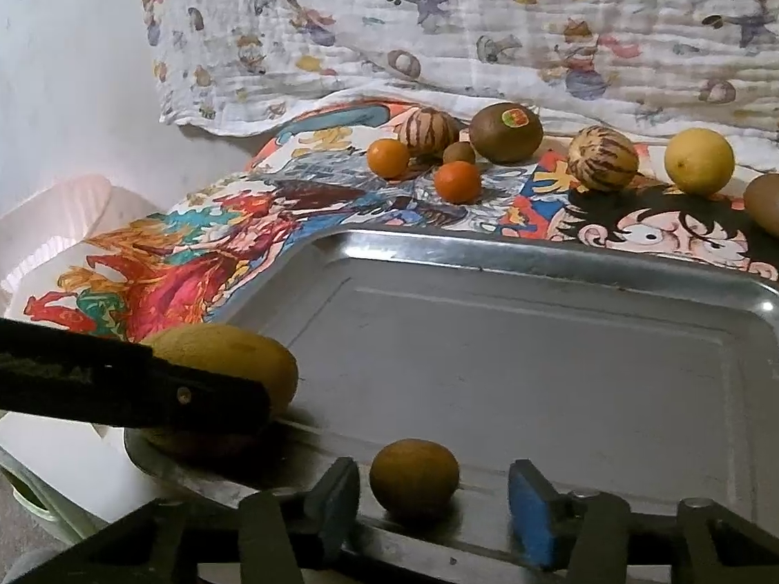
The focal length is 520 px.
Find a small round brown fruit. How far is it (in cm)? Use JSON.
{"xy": [414, 474], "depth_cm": 16.2}
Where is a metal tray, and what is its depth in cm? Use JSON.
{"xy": [652, 381], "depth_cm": 21.5}
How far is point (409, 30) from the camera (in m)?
0.452
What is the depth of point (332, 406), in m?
0.223
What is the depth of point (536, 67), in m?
0.430
